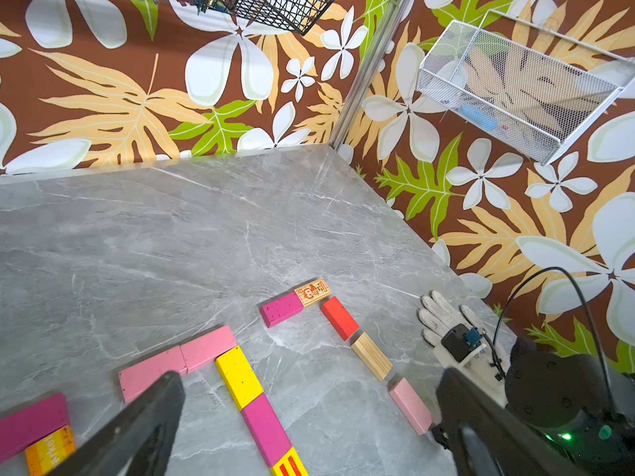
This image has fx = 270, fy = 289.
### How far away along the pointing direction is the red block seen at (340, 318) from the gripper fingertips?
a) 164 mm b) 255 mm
b)

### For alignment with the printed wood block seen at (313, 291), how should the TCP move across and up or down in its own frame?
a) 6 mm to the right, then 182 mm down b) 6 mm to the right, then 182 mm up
a)

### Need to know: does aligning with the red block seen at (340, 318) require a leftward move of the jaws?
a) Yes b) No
b)

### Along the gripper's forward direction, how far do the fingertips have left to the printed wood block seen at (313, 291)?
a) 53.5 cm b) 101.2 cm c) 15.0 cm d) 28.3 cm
d)

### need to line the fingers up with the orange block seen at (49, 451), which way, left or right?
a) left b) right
a)

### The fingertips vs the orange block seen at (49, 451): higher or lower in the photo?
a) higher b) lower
a)

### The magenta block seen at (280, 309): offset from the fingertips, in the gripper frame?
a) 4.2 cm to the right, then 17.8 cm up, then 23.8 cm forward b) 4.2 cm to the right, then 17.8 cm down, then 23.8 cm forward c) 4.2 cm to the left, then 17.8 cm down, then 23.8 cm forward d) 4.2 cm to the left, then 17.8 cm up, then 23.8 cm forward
c)

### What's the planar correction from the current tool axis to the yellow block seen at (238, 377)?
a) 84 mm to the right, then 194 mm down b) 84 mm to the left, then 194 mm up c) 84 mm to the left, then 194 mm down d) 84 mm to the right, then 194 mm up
c)

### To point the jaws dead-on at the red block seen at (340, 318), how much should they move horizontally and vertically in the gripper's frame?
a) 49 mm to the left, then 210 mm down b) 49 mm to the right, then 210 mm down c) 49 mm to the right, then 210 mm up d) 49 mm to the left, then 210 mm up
b)

